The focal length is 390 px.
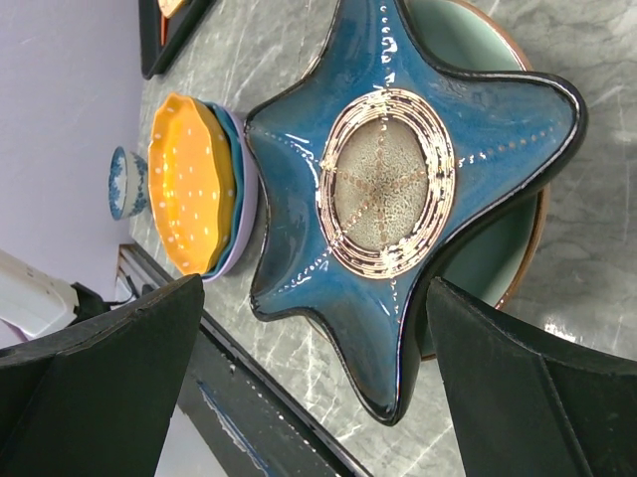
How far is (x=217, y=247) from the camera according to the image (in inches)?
14.78

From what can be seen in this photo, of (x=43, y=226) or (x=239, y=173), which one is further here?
(x=43, y=226)

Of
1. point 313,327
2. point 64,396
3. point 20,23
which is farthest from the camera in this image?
point 20,23

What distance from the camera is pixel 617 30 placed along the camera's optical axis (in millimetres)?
173

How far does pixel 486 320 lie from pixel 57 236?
83.8cm

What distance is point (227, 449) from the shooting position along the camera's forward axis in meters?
0.430

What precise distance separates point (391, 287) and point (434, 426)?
100 mm

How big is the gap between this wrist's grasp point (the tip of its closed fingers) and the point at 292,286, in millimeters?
114

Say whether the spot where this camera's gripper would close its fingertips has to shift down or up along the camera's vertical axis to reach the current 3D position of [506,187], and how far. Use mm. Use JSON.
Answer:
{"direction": "up", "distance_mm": 36}

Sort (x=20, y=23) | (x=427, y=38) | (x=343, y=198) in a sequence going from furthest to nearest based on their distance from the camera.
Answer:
(x=20, y=23) → (x=343, y=198) → (x=427, y=38)

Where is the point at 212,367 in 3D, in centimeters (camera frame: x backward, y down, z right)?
(-46.8, 15.7, -13.7)

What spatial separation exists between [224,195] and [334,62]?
0.603ft

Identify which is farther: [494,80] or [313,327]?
[313,327]

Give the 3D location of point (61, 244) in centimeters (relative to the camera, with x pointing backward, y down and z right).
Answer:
(-73.9, 1.6, -50.5)

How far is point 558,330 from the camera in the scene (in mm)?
188

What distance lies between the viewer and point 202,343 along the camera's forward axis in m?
0.493

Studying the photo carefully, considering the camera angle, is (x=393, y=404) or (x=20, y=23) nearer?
(x=393, y=404)

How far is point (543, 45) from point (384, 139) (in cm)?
9.2

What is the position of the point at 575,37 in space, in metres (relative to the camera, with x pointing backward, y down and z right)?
(-0.186, -0.096, 0.120)

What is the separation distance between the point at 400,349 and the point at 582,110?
0.108 metres

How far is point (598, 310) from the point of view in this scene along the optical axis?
176mm

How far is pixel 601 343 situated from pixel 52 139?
2.721ft

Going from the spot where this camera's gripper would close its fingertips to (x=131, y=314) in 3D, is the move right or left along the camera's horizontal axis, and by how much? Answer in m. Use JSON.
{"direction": "left", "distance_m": 0.045}

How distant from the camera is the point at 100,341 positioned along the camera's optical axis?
0.277 feet

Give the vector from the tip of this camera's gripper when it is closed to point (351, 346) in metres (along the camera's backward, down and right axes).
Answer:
(-0.044, 0.036, 0.018)

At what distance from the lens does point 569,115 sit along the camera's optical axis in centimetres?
11.8

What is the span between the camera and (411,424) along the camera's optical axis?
0.252 meters
